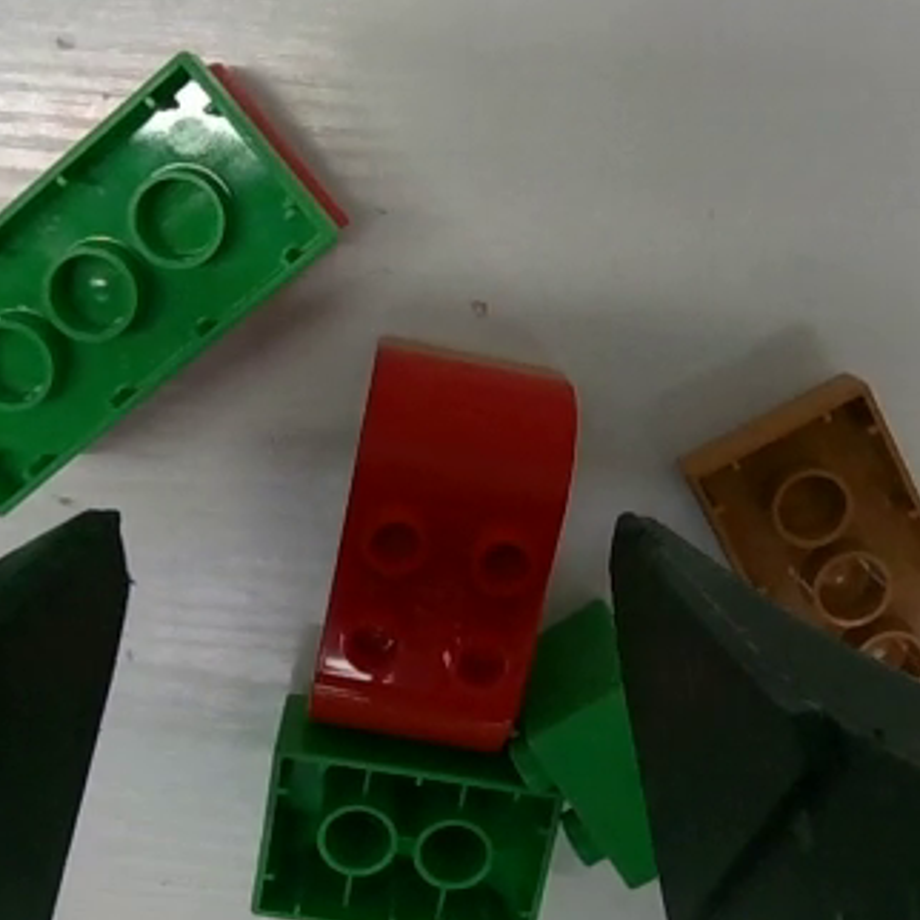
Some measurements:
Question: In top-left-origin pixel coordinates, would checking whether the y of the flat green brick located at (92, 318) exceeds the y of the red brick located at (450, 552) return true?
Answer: No.

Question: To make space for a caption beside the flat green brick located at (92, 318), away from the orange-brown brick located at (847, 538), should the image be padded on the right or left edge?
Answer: Left.

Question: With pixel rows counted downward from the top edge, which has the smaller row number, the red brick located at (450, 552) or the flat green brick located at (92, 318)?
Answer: The flat green brick.

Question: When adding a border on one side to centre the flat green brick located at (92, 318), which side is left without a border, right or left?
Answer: Right.

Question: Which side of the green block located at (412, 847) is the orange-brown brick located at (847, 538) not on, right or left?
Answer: Left.

